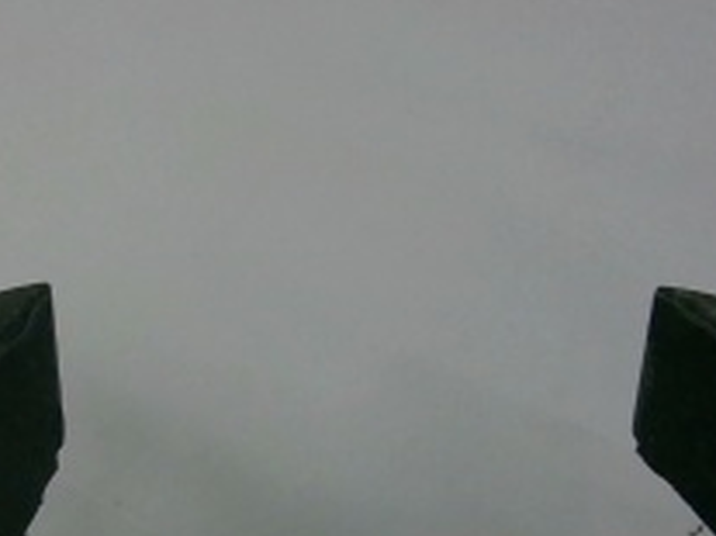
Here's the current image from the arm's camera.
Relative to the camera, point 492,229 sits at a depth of 194 mm.
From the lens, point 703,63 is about 262 mm away.
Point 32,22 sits 230 mm from the camera.
